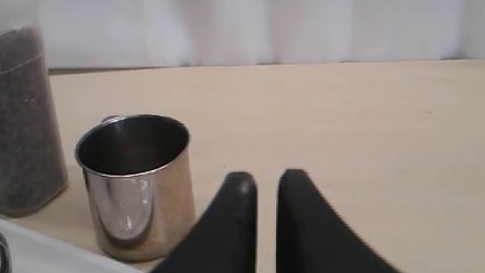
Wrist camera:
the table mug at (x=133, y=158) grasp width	7.4 cm
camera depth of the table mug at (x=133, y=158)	44.8 cm
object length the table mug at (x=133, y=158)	11.0 cm
